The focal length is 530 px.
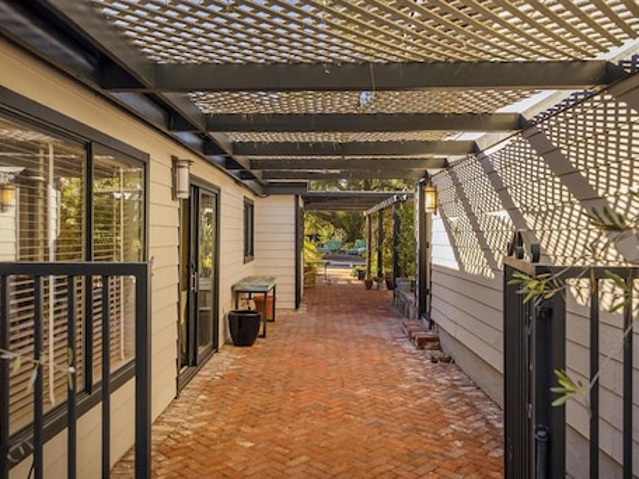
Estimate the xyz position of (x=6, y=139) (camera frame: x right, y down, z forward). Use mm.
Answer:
(-1430, -457, 2427)

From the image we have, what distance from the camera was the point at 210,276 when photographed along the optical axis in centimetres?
666

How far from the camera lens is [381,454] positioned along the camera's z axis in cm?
358

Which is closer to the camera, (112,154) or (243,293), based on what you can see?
(112,154)

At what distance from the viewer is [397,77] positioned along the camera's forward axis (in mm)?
2943

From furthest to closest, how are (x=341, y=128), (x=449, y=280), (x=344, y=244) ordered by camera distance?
(x=344, y=244)
(x=449, y=280)
(x=341, y=128)

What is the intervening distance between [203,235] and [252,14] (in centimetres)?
427

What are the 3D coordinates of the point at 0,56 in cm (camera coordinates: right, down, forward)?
(-138, -79, 230)

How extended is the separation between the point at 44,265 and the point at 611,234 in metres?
2.79

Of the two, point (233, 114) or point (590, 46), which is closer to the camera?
point (590, 46)

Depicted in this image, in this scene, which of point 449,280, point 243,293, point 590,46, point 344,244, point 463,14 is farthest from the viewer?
point 344,244

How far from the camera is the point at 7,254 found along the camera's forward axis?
243 centimetres

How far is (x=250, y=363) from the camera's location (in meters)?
6.14

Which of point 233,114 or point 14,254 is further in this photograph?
point 233,114

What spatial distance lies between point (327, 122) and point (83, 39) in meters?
1.89

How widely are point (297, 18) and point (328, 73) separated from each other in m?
0.70

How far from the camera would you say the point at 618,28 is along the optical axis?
2.45 meters

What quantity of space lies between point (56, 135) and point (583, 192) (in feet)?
9.98

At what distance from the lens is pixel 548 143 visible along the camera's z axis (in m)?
3.70

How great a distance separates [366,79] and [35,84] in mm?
1688

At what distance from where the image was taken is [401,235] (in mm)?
11586

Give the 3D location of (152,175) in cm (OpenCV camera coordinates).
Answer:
(-135, -51, 429)

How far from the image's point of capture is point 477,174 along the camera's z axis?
553cm
